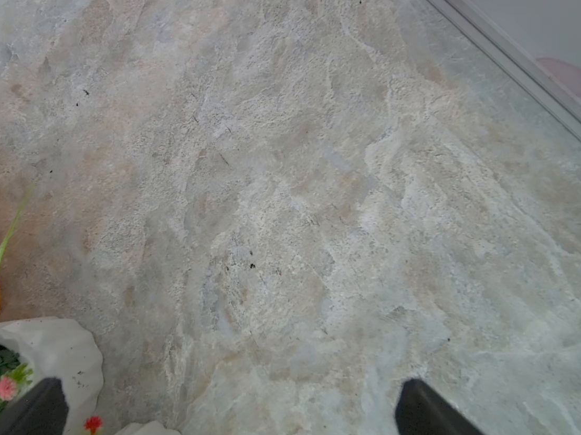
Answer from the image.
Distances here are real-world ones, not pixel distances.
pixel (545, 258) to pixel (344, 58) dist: 23.4 centimetres
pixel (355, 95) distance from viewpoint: 34.5 centimetres
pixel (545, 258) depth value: 32.3 centimetres
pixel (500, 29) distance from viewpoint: 38.2 centimetres
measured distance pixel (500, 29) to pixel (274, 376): 38.0 centimetres
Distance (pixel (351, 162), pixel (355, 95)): 6.4 centimetres
